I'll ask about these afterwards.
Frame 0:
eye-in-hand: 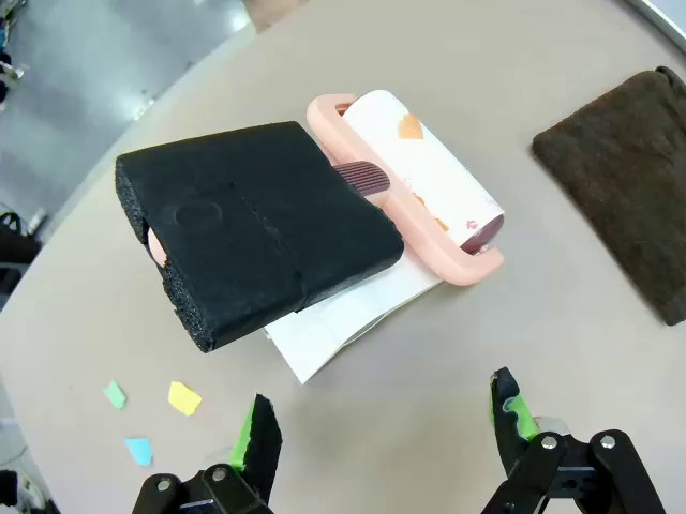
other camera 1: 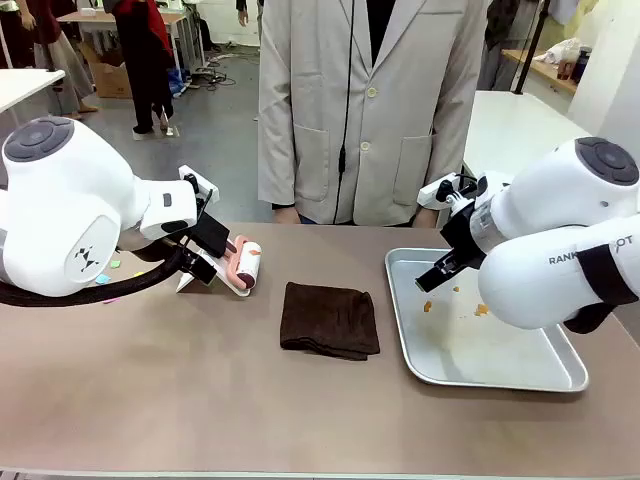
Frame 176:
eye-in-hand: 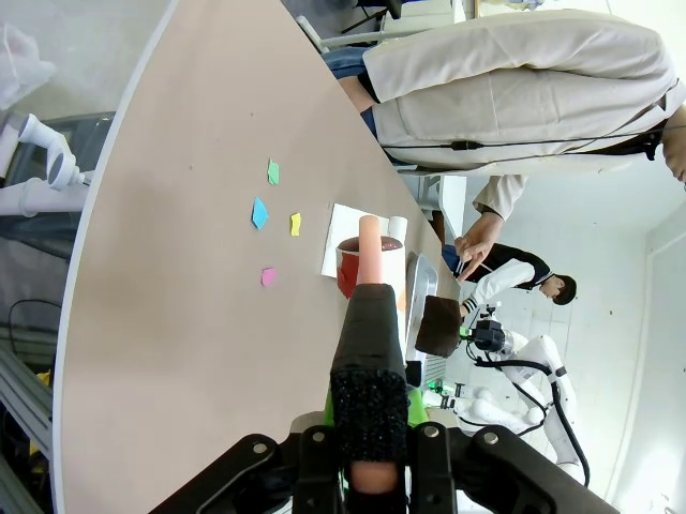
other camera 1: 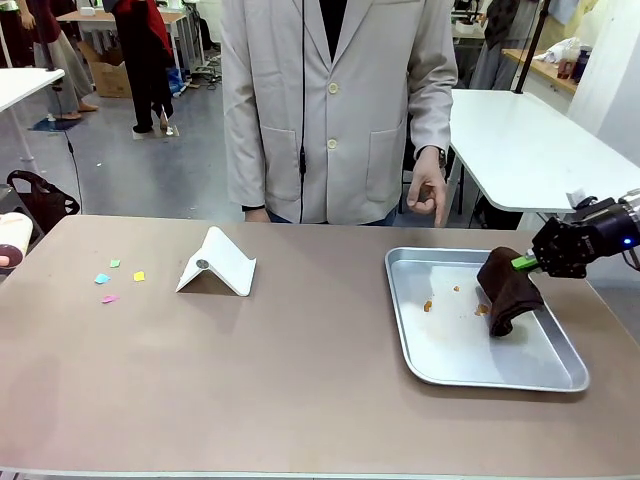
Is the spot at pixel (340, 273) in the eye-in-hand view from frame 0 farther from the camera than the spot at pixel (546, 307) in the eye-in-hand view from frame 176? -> no
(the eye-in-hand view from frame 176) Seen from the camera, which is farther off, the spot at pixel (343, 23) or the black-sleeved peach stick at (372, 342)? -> the spot at pixel (343, 23)
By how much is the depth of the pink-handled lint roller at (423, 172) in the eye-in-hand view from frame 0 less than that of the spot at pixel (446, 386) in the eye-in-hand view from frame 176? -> 2.546 metres
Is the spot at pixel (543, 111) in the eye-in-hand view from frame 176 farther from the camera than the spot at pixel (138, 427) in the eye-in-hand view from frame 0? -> yes
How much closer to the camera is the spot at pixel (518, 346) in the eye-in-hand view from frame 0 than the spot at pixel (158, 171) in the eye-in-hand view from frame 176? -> 0.047 metres
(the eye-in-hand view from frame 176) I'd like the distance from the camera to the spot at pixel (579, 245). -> about 3.337 metres
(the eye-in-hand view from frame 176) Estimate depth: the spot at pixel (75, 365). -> about 0.211 metres
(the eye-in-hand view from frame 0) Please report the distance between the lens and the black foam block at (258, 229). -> about 0.126 metres
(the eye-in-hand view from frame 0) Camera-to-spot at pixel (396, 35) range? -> about 0.270 metres
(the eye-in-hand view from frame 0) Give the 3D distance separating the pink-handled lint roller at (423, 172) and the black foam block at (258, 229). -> about 0.102 metres
